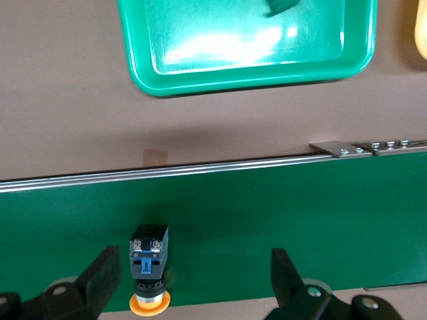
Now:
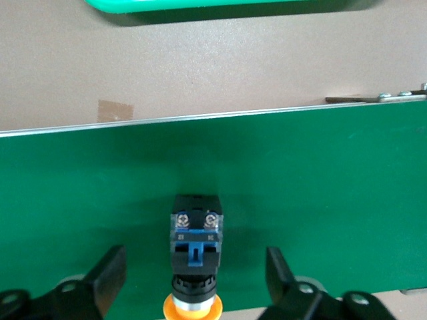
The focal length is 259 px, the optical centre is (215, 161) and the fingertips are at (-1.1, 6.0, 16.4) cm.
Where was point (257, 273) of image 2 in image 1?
[254, 274]
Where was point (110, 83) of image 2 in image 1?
[152, 137]
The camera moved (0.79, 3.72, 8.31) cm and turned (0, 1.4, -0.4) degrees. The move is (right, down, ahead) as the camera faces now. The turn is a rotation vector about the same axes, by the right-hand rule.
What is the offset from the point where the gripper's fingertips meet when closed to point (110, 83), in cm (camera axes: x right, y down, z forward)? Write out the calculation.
Match in image 1: (152, 137)
Lens distortion: small
Corrected for the turn = (152, 137) rotated by (0, -1.4, 0.4) degrees = (145, 136)
Shift in y = 136 - 83 = 53 px
Pixels from centre = 136 - 161 = -25 px
Depth = (focal length × move down - pixels from centre × move ahead) / shift = (259 × 3.72 - (-25) × 8.31) / 53 = (963.48 - (-207.75)) / 53 = 1171.23 / 53 = 22.1 cm
Right of the camera = (x - centre x) × depth / focal length = (110 - 215) × 22.1 / 259 = -9.0 cm
Down from the camera = (y - centre y) × depth / focal length = (83 - 161) × 22.1 / 259 = -6.7 cm
From the fingertips = (right, down, depth) - fingertips = (-9.0, -6.7, 22.1) - (-1.1, 6.0, 16.4) = (-7.9, -12.7, 5.7) cm
Between the fingers? no
